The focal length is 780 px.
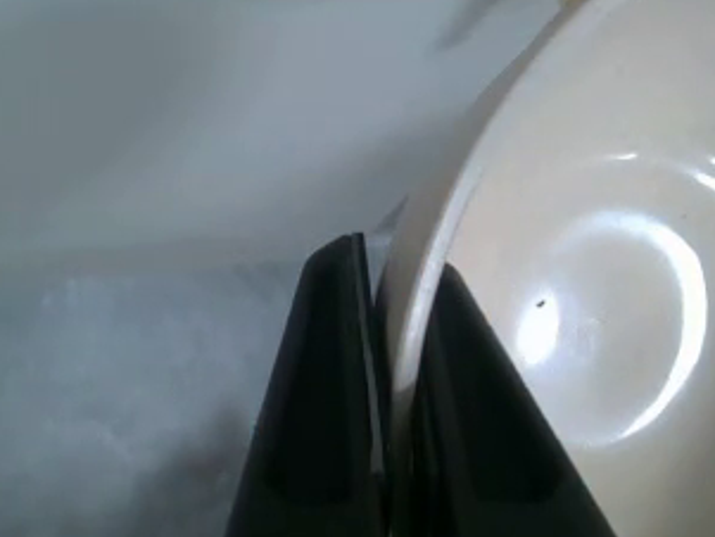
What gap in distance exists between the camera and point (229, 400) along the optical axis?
0.795 meters

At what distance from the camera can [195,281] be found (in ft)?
2.633

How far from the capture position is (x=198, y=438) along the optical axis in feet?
2.559

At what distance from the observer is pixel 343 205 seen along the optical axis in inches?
25.00

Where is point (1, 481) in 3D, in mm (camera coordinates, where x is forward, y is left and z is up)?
(724, 346, -207)

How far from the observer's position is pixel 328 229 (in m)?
0.700

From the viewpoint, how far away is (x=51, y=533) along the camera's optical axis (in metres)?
0.729

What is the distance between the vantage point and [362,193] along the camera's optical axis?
615 millimetres

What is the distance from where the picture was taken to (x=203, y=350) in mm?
794

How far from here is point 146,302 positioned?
78.3 cm
